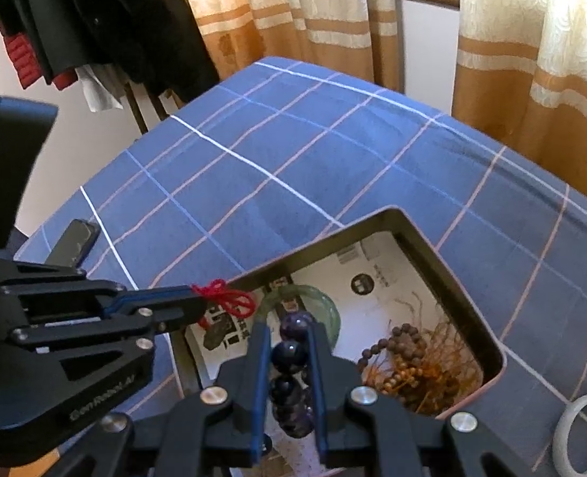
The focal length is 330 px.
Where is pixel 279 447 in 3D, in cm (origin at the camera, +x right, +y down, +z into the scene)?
(-0.9, 14.8, 19.8)

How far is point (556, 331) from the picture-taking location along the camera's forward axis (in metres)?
0.197

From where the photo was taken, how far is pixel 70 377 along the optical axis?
0.087 metres

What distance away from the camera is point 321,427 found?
0.069 m

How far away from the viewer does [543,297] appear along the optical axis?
8.45 inches

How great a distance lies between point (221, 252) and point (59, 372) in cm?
22.8

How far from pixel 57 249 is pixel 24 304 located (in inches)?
12.56

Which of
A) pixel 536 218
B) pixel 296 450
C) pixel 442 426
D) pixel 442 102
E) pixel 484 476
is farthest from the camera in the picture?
pixel 442 102

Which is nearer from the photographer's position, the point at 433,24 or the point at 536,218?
the point at 536,218

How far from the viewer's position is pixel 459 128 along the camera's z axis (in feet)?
1.089

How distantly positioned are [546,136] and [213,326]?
64.4 cm

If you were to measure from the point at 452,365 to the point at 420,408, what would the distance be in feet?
0.141

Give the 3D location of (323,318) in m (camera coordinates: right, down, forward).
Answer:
(0.023, 0.062, 0.247)

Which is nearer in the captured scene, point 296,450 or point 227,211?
point 296,450

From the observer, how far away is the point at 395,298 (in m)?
0.246

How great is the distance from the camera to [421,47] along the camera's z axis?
67.1 cm

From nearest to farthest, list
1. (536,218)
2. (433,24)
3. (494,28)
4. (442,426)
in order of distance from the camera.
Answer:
(442,426) → (536,218) → (494,28) → (433,24)

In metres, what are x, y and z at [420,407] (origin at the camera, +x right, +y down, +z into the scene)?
(0.081, 0.106, 0.176)

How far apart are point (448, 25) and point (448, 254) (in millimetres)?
625

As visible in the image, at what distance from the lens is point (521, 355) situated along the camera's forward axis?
0.197 meters

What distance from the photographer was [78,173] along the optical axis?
122.9 centimetres

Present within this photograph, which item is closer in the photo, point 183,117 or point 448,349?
point 448,349

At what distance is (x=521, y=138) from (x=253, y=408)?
0.676 meters
